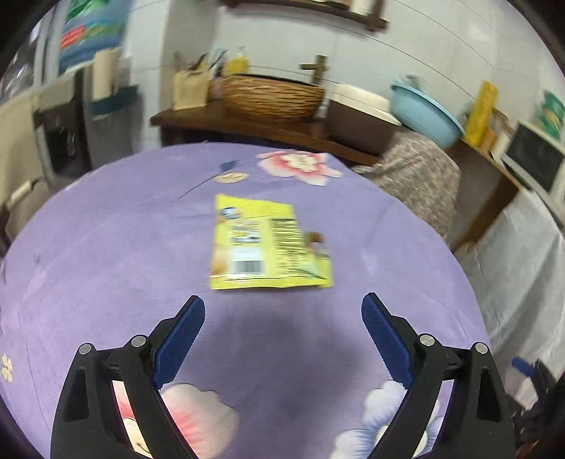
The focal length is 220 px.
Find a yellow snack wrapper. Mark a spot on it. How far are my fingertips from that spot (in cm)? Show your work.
Where the fingertips would meet: at (283, 293), depth ≈ 13.1 cm
Yellow snack wrapper: at (261, 247), depth ≈ 20.7 cm
Ahead = object depth − fingertip depth = 20.7 − 13.1 = 7.6 cm
Right of the fingertips ≈ -2.0 cm
Down from the fingertips ≈ -2.5 cm
Straight-line distance = √(ahead² + right² + down²) = √(7.6² + (-2.0)² + (-2.5)²) = 8.2 cm
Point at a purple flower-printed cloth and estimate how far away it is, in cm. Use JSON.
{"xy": [281, 371], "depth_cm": 15.2}
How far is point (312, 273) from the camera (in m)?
0.195
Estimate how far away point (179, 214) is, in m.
0.236
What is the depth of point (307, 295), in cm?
20.9
